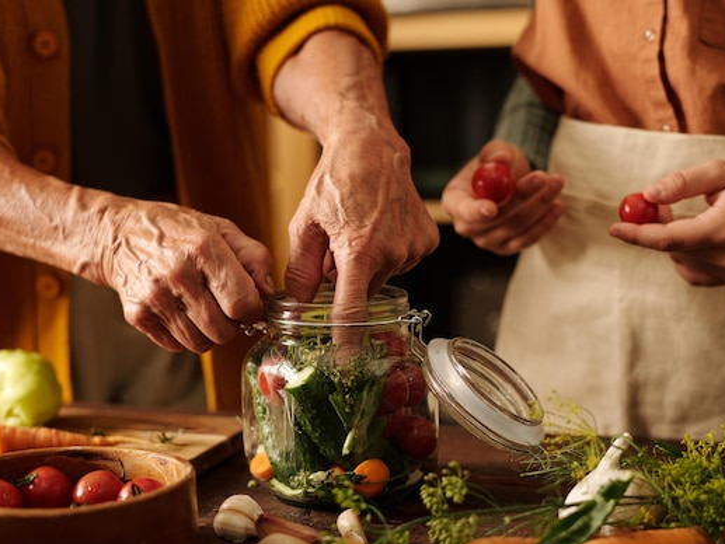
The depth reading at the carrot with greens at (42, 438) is 116.4 centimeters.
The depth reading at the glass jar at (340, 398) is 100.4 centimeters.
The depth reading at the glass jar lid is 104.1 centimeters.
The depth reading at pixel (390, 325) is 105.1 centimeters.
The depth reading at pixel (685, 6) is 127.5 centimeters.
